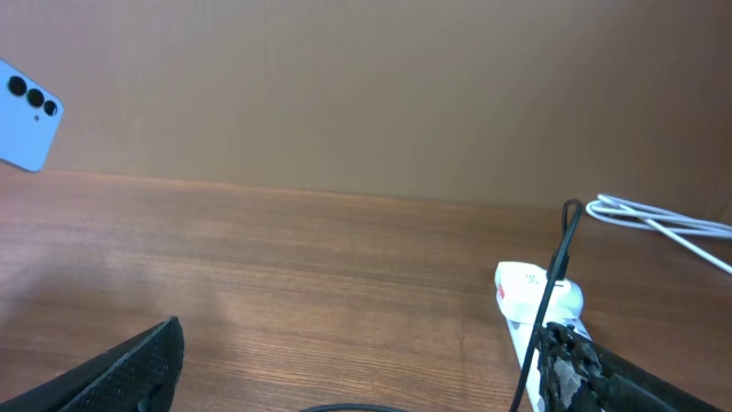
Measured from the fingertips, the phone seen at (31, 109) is 349 mm away.
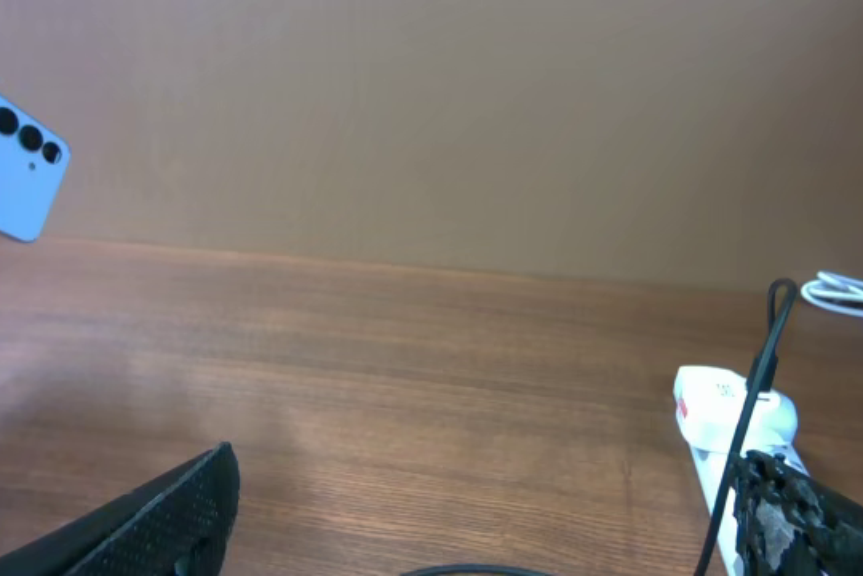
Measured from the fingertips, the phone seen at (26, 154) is 349 mm away.
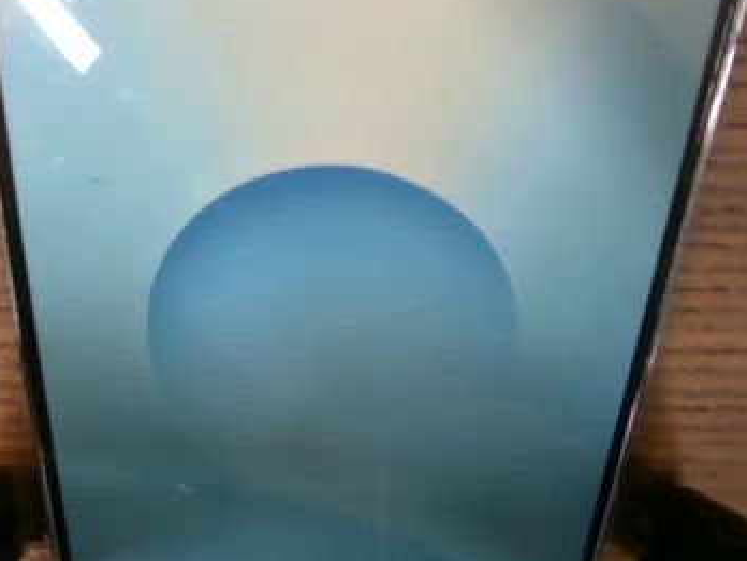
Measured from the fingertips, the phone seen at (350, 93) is 58 mm away.
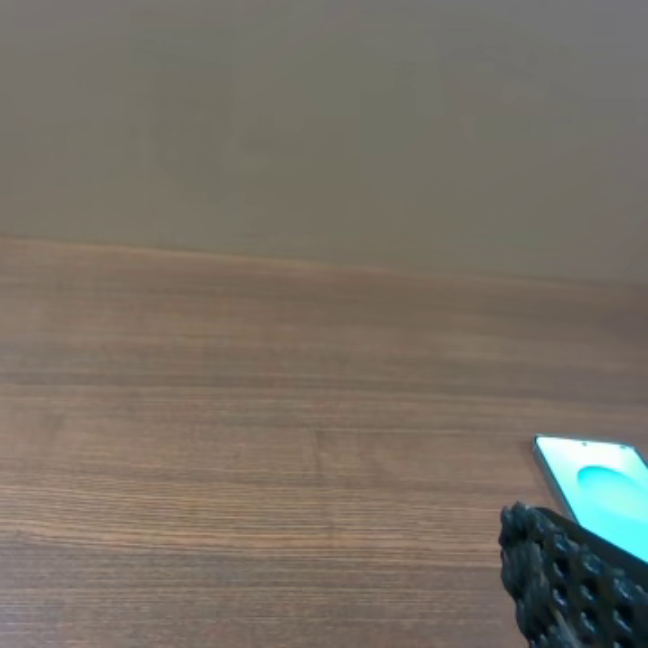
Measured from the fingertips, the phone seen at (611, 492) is 350 mm away.
